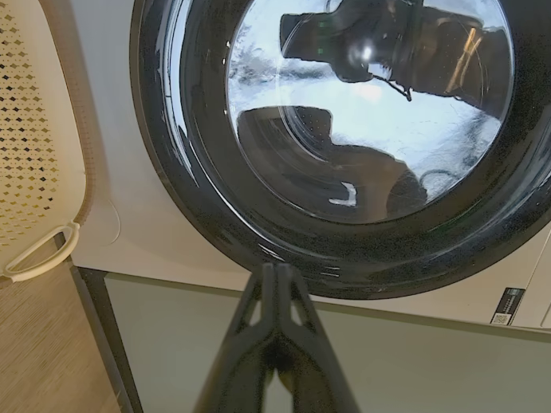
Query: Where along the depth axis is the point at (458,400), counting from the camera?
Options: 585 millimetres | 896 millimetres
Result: 585 millimetres
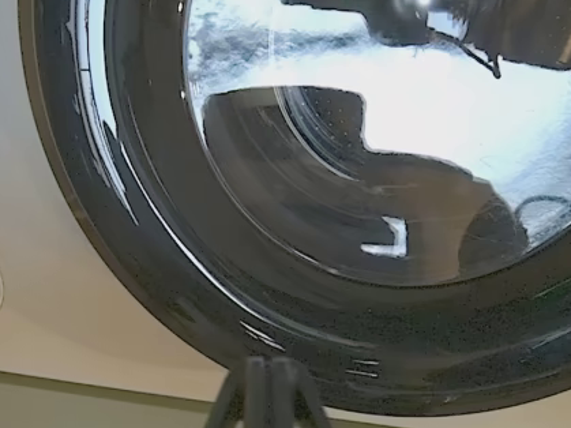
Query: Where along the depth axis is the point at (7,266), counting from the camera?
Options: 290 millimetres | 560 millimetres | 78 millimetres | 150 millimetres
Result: 560 millimetres
